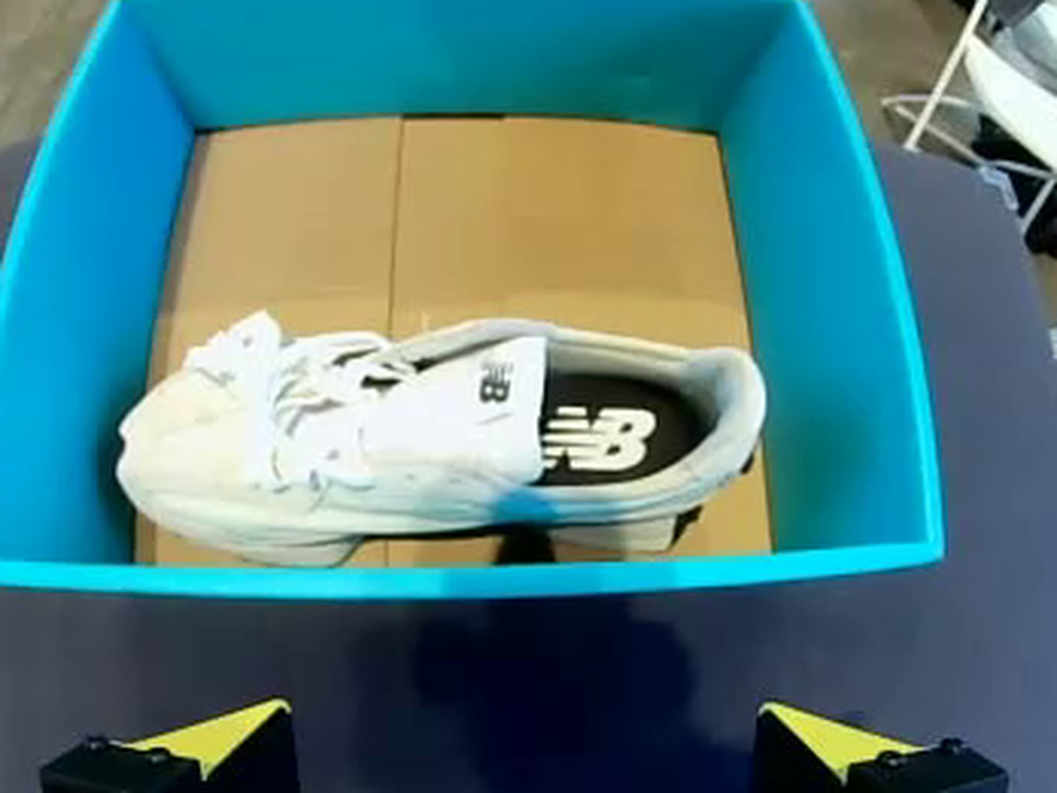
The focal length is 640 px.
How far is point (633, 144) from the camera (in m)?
0.371
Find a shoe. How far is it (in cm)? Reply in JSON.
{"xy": [429, 445], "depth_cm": 21.7}
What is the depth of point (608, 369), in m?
0.276
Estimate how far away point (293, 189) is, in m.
0.342
